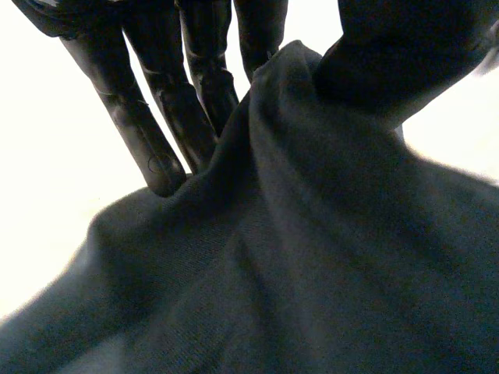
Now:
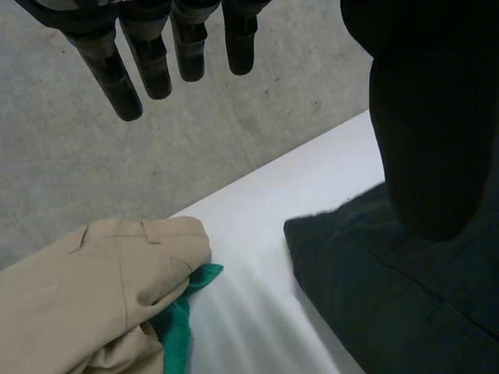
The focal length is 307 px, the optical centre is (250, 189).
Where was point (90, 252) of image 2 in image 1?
out of view
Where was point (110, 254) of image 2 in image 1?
out of view
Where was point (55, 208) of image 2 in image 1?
out of view
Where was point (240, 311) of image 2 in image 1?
out of view
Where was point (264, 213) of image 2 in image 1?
out of view
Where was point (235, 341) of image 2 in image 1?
out of view
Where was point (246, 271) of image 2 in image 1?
out of view
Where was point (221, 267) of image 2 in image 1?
out of view
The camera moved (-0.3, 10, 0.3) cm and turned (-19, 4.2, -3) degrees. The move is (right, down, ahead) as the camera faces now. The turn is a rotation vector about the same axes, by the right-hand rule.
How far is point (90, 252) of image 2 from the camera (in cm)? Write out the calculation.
Same point in image 1: out of view, so can't triangulate
Estimated depth ~ 30.8 cm
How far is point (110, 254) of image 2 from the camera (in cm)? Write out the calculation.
Same point in image 1: out of view, so can't triangulate
Estimated depth ~ 30.7 cm
